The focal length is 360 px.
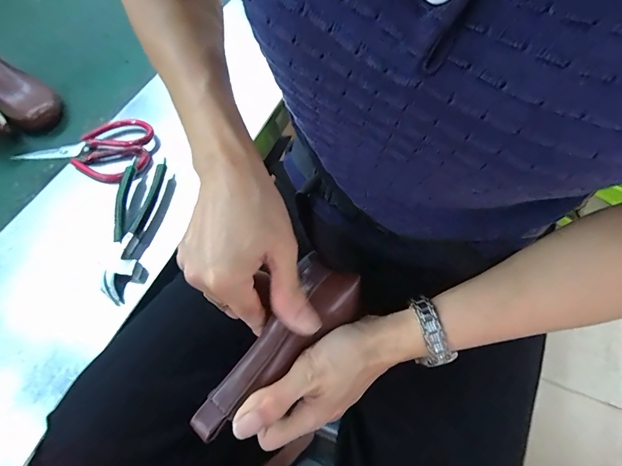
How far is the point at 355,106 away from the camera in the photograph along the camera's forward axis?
17.1 centimetres

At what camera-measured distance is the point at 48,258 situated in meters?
0.471

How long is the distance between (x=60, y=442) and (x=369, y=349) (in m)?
0.294

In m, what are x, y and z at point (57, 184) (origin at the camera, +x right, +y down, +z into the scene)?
(-0.347, -0.066, 0.496)

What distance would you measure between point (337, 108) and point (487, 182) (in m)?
0.080

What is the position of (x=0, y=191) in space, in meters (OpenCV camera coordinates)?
(-0.525, -0.070, 0.614)

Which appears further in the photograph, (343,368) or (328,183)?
(328,183)

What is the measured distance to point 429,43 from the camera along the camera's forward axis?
132mm

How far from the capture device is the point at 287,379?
9.77 inches

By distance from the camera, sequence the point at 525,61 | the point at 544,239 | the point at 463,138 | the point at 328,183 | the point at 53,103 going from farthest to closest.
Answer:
the point at 53,103
the point at 328,183
the point at 544,239
the point at 463,138
the point at 525,61

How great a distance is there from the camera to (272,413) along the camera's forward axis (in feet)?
0.767

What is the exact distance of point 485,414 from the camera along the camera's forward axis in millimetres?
344

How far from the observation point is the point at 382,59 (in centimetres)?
14.0

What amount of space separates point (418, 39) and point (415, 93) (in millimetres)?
19

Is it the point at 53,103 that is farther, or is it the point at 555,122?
the point at 53,103

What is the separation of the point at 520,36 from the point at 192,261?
0.202 meters

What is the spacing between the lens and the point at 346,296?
27.9cm

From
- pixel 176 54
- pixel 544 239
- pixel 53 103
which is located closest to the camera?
pixel 176 54

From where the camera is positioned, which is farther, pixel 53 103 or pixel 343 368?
pixel 53 103

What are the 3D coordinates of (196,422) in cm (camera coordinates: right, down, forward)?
(-7.3, 12.2, 23.3)

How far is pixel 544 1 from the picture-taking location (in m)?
0.121

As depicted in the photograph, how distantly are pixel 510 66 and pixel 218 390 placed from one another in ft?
0.793

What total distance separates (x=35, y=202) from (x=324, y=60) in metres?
0.491
